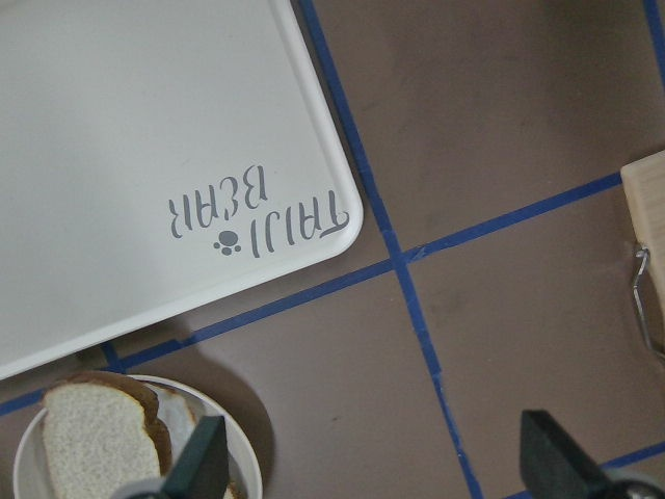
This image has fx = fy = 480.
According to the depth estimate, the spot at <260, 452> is forty-one centimetres from the camera.
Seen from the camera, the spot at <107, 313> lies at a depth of thirty-nine centimetres.
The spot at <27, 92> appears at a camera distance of thirty-six centimetres.
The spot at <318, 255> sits thirty-eight centimetres from the camera.
